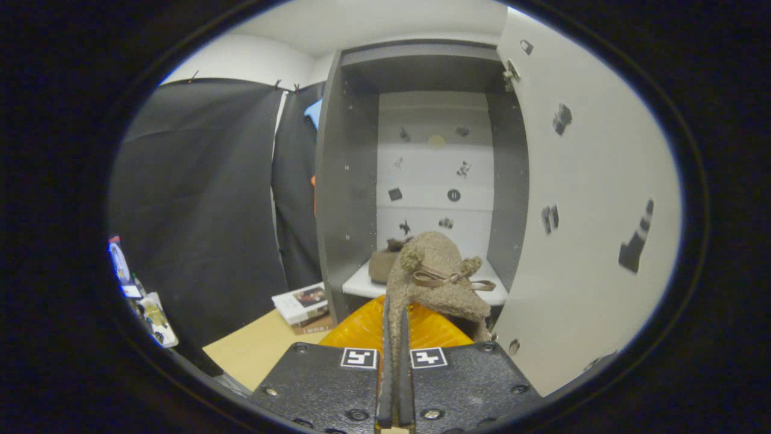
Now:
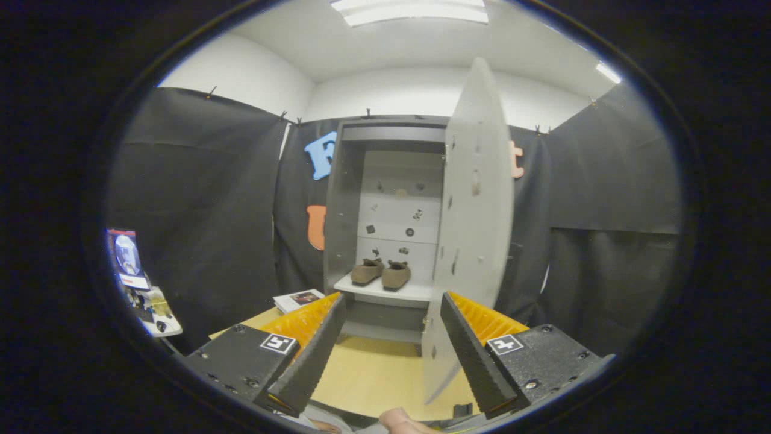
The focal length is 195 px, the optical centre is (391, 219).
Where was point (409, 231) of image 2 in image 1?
[453, 194]
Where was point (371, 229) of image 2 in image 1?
[396, 194]
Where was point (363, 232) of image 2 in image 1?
[385, 200]
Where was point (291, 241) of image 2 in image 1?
[296, 222]
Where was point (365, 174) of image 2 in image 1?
[382, 120]
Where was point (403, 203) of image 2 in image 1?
[440, 154]
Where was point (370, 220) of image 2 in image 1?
[393, 182]
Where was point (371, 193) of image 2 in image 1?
[393, 143]
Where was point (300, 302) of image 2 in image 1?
[304, 303]
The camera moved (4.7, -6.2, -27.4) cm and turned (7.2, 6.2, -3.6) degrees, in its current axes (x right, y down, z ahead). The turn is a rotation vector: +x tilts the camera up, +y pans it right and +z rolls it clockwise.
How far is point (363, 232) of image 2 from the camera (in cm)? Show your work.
Match in image 1: (385, 200)
Lens distortion: small
Without the rotation = (385, 200) rotated by (-7.2, -6.2, 3.6) degrees = (364, 224)
Parallax in y = 224 − 232 = -8 px, too small to triangulate
Depth by eye ≈ 87.3 cm
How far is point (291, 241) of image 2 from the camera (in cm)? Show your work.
Match in image 1: (296, 222)
Lens distortion: too large to triangulate
Depth by eye ≈ 114.1 cm
